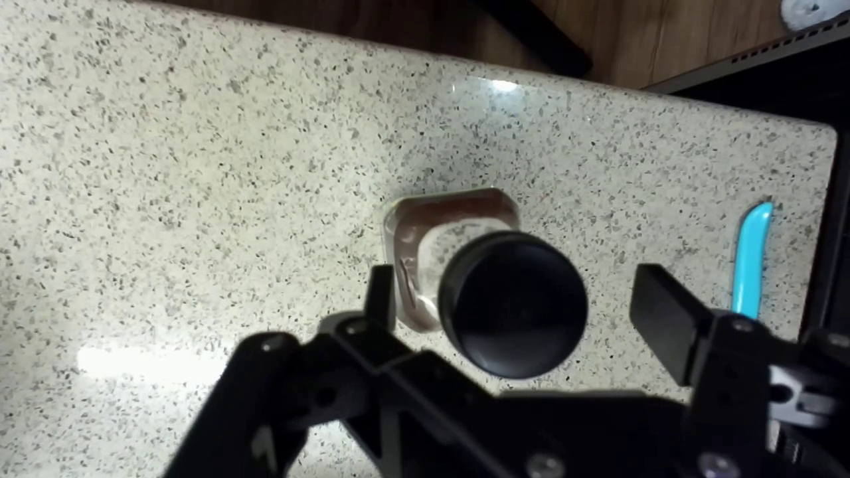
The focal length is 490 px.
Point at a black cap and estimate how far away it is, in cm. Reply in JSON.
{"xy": [512, 297], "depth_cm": 14.9}
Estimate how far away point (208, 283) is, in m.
0.335
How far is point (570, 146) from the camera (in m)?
0.353
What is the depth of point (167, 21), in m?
0.315
